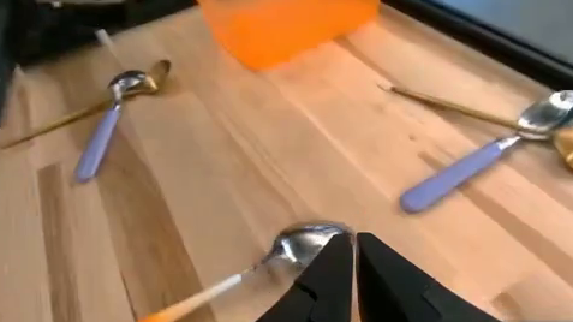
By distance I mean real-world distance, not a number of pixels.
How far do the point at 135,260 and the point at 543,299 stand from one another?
25.2 cm

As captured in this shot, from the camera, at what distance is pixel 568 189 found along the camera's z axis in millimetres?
244

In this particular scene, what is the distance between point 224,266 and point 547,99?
270 millimetres

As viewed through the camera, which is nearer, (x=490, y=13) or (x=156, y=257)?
(x=156, y=257)

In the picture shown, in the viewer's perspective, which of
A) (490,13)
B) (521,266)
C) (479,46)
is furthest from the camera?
(490,13)

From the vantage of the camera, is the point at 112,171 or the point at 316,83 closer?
the point at 112,171

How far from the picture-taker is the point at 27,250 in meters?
0.290

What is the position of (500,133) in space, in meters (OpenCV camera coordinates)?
(0.165, -0.021, 0.290)

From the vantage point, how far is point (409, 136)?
0.306 m

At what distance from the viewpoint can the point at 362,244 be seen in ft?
0.303

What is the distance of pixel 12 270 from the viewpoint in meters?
0.279

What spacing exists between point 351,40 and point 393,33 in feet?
0.151

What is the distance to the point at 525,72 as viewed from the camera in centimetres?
33.2

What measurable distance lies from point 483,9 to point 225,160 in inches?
90.76

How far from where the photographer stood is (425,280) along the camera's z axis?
0.235 feet

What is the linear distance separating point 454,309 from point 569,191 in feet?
0.797

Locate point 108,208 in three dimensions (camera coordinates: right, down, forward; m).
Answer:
(-0.135, 0.037, 0.306)

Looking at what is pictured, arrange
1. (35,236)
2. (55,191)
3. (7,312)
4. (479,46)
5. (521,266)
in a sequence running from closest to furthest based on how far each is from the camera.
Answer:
1. (521,266)
2. (7,312)
3. (35,236)
4. (55,191)
5. (479,46)

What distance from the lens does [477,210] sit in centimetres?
24.6

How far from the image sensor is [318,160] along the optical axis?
0.999 feet

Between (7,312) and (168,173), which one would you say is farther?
(168,173)

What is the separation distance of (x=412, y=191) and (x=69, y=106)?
1.174 ft

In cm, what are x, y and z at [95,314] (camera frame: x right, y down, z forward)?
(-11.7, 9.4, 24.3)
